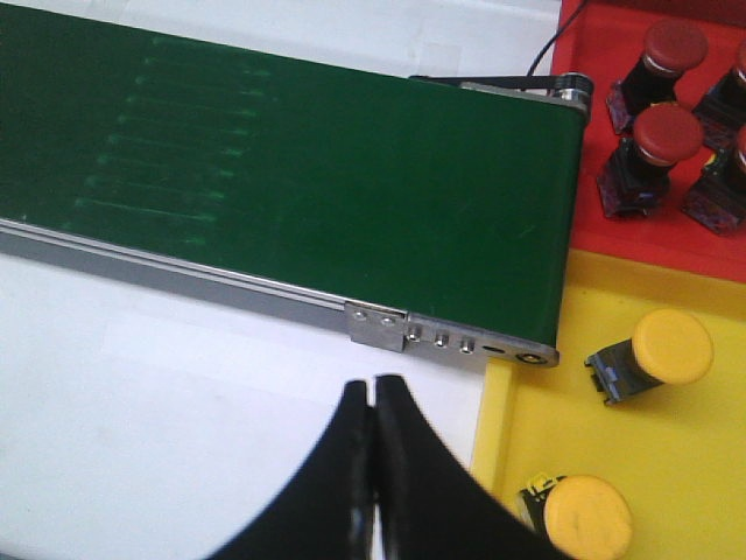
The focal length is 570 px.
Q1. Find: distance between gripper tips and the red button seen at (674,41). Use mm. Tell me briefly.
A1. roughly 347mm

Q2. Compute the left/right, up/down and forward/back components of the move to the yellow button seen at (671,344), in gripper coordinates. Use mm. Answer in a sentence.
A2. The fingertips will meet the yellow button seen at (671,344) after a gripper-frame move of 143mm right, 64mm down and 154mm forward.

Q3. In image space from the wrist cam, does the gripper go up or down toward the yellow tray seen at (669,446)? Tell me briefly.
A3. Down, as the camera sees it.

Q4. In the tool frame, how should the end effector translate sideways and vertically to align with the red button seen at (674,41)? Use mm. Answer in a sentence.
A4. The in-plane displacement from the gripper axis to the red button seen at (674,41) amounts to 182mm right and 75mm up.

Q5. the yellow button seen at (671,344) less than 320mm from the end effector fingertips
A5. Yes

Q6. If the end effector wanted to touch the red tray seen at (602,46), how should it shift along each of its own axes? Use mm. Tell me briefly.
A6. 176mm right, 73mm up and 389mm forward from the fingertips.

